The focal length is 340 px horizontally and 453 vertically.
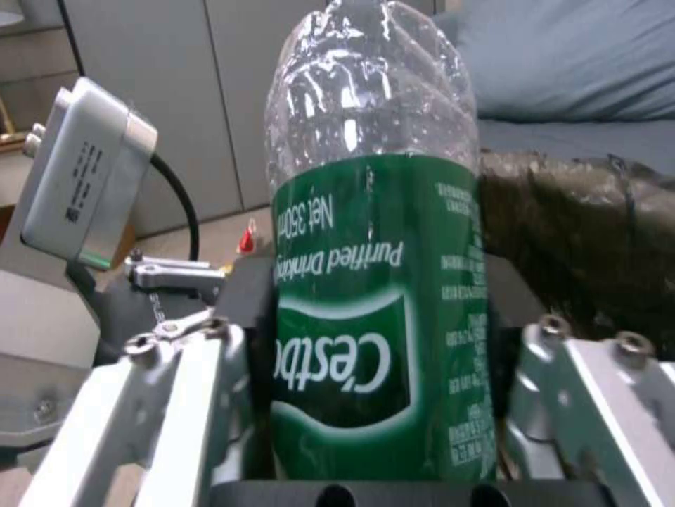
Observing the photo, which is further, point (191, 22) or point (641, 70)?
point (191, 22)

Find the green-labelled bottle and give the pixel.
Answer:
(376,282)

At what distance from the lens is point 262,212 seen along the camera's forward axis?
167.0 centimetres

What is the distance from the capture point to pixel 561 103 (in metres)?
0.744

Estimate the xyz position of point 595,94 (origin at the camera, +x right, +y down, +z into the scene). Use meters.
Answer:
(0.528, -0.246, 0.697)

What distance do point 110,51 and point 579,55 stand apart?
5.494 ft

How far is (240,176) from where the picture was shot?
1675mm

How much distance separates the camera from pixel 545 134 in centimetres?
62.9

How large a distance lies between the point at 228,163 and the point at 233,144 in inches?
3.00

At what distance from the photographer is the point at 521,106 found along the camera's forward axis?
809mm

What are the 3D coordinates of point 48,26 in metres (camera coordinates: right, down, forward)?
(-1.169, -0.688, 1.375)

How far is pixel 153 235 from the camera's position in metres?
1.672

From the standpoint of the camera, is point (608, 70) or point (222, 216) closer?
point (608, 70)

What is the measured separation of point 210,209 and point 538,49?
4.690 ft

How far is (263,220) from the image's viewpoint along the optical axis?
156.9cm

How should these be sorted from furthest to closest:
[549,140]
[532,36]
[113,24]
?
[113,24]
[532,36]
[549,140]

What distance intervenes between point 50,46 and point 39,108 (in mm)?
201

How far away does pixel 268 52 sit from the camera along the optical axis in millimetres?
1558
